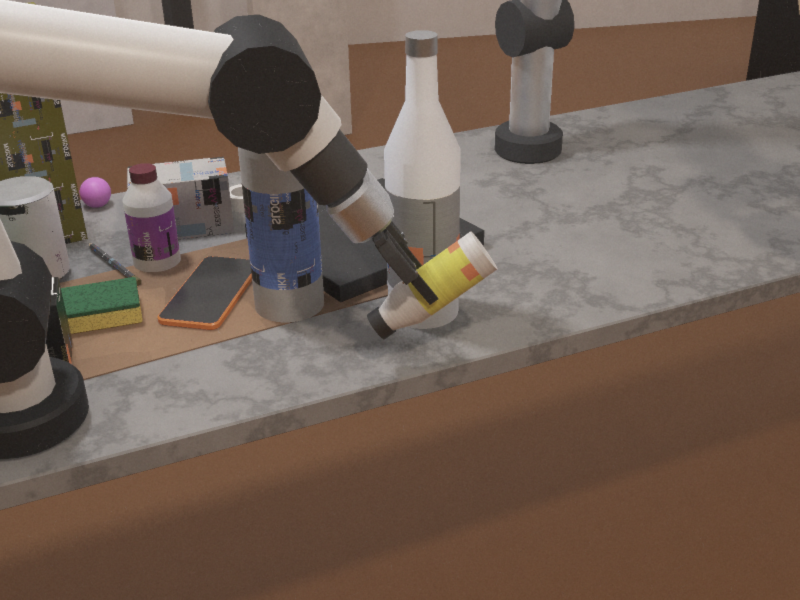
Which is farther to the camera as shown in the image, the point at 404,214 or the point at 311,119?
the point at 404,214

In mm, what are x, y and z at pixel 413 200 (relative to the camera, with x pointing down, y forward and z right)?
(-98, 978, 13)

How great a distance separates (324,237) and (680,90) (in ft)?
8.754

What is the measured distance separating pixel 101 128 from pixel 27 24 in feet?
8.777

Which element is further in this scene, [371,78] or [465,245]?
[371,78]

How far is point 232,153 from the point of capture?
310.5 cm

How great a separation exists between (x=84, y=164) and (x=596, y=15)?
7.483 ft

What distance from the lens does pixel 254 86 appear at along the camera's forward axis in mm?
795

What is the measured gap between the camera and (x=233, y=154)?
3.098 meters

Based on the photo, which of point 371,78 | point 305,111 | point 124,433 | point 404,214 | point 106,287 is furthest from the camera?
point 371,78

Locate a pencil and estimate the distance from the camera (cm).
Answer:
(114,263), 117.1 cm

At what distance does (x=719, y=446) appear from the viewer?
184.3cm

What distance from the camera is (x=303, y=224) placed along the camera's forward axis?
3.335 feet

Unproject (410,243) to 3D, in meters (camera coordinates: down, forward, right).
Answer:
(-0.057, 1.004, 0.011)

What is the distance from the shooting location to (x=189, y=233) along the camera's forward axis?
1.240m

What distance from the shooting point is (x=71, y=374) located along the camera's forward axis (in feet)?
3.042

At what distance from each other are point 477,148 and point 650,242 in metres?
0.362

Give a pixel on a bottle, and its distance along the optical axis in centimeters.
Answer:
[150,221], 113.4 centimeters

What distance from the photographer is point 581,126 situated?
1549 mm
